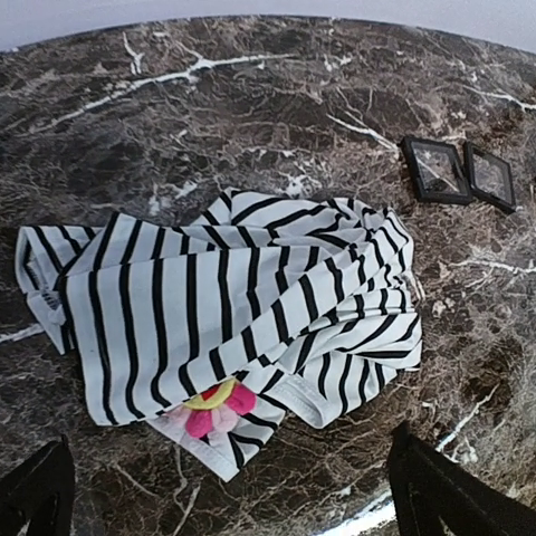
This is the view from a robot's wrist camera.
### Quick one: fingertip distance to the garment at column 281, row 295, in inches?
4.9 in

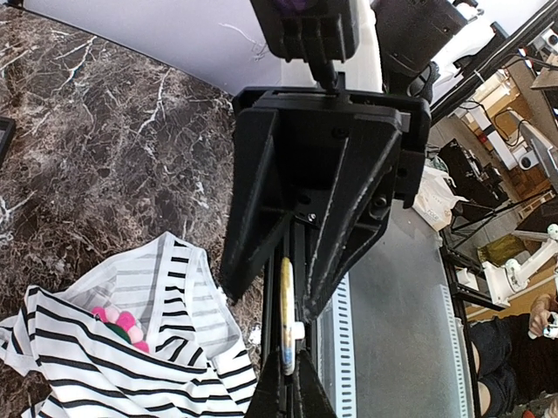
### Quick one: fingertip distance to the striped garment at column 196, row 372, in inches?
7.4 in

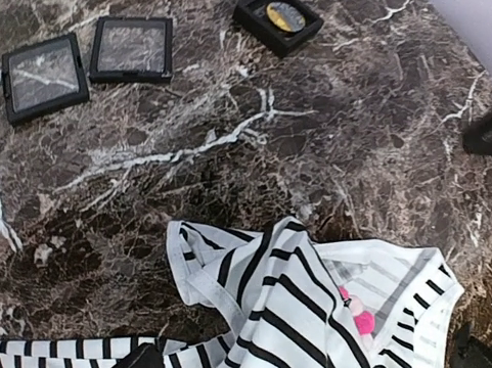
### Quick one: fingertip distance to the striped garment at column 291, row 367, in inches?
3.0 in

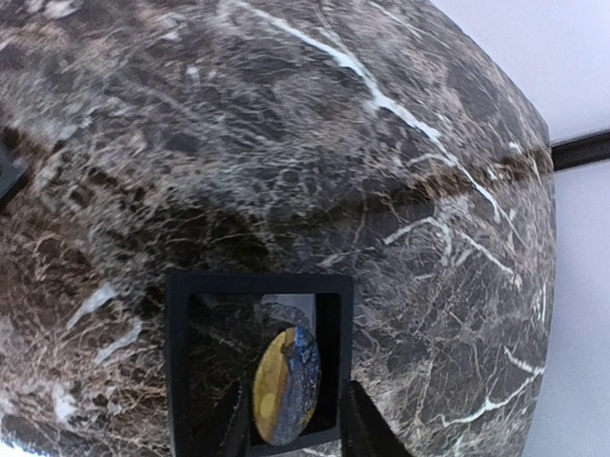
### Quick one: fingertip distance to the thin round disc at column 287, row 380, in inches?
0.5 in

